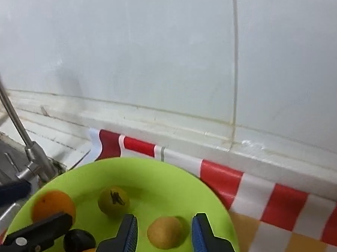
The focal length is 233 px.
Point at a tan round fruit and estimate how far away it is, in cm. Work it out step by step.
Position in the image: (166, 231)
Opposite edges: (166, 216), (166, 250)
Size in pixels = 250 - 216 = 34 px
Physical size ≈ 2.8 cm
Depth = focal length · physical size / size in pixels = 233 · 2.8 / 34 = 19.2 cm
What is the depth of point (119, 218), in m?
0.211
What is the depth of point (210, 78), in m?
0.185
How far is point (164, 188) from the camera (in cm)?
22.1
